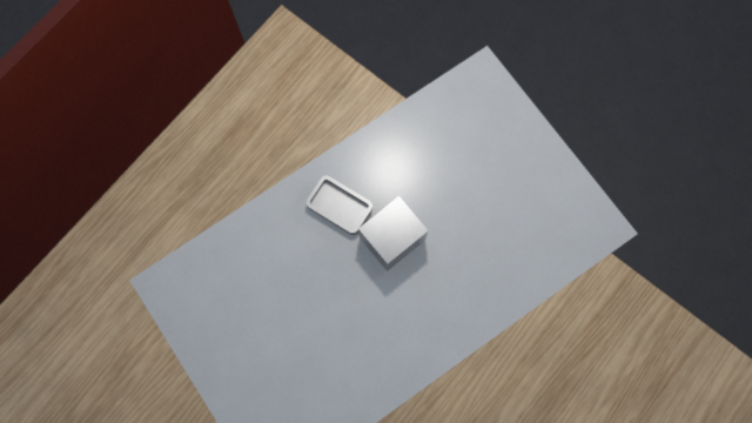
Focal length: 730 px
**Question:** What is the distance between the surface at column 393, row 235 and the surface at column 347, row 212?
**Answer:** ~9.4 cm

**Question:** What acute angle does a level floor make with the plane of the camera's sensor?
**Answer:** ~14°

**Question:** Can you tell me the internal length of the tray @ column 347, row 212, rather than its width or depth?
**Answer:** ~7.1 cm

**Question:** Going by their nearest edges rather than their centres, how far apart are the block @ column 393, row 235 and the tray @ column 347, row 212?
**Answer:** ~0.7 cm

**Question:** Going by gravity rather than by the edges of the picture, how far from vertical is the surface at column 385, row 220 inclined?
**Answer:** ~90°

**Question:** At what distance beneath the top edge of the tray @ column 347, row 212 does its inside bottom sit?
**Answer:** ~1.1 cm

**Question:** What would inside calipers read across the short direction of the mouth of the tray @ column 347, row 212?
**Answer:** ~4.1 cm

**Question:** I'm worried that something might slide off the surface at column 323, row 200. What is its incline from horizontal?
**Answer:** ~0°

